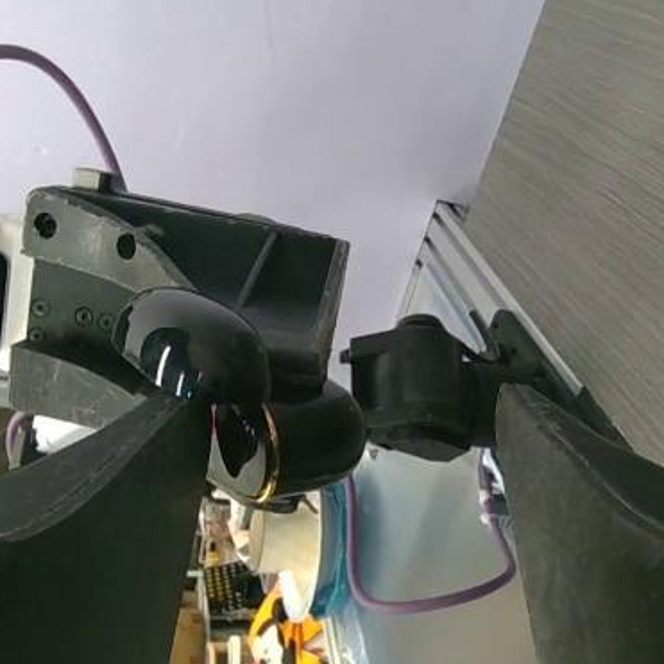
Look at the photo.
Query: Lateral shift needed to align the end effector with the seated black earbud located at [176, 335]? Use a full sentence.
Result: Taken left-right from the claw, the seated black earbud located at [176, 335] is located 1.3 inches left.
